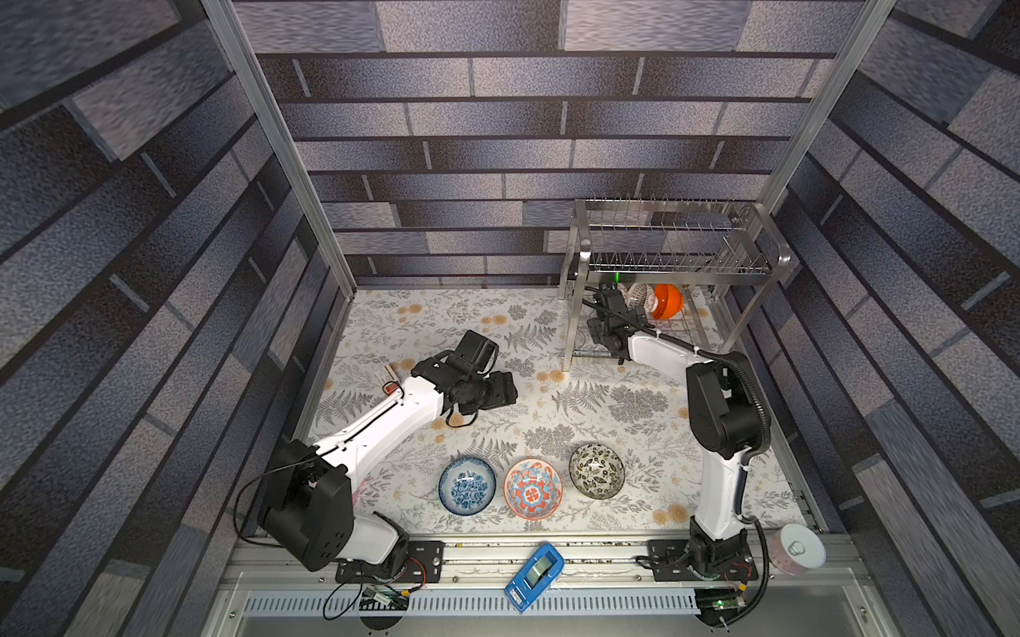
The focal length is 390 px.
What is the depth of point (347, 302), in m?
1.26
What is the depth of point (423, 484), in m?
0.85
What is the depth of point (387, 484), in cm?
85.2
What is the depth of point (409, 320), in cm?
115.7
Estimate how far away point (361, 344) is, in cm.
109.8
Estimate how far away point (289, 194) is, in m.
0.96
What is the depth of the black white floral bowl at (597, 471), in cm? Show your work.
Actual span ≈ 12.2 cm
Edges: (577, 491), (617, 451)
Span in pixels = √((617 - 577)² + (491 - 451)²) = 57 px
Depth = focal length · actual span / span in pixels = 390 · 12.2 / 57 = 83.5 cm
